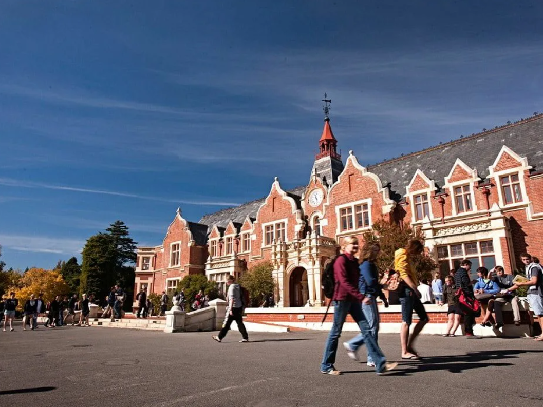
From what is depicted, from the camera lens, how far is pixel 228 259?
34.5 metres

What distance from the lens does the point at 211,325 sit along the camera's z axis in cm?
1628

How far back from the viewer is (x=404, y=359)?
256 inches

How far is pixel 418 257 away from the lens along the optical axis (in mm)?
20834

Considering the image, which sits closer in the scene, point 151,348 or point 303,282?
point 151,348

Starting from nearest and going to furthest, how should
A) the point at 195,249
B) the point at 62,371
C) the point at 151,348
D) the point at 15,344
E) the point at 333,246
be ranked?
1. the point at 62,371
2. the point at 151,348
3. the point at 15,344
4. the point at 333,246
5. the point at 195,249

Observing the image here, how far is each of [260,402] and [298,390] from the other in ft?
2.08

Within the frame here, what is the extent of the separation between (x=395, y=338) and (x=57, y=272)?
2415 inches

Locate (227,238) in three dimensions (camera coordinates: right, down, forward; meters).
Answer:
(-4.03, 3.24, 37.16)

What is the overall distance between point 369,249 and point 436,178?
833 inches

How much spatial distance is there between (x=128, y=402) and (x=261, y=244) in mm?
29212

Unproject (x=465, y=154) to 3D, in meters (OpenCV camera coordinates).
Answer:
(12.11, -3.07, 25.56)

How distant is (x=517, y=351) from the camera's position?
7.31 metres

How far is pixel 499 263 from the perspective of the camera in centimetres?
1999

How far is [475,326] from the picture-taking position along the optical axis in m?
11.2

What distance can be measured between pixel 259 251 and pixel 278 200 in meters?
4.44

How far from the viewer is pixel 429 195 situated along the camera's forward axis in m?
24.2

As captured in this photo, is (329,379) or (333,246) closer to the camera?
(329,379)

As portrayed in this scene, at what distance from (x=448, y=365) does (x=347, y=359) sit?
1.54 metres

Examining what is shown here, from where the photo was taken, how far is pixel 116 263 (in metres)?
62.2

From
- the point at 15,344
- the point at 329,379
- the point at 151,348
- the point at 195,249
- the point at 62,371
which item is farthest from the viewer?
the point at 195,249

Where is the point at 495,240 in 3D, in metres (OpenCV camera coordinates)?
(11.12, 1.86, 20.30)
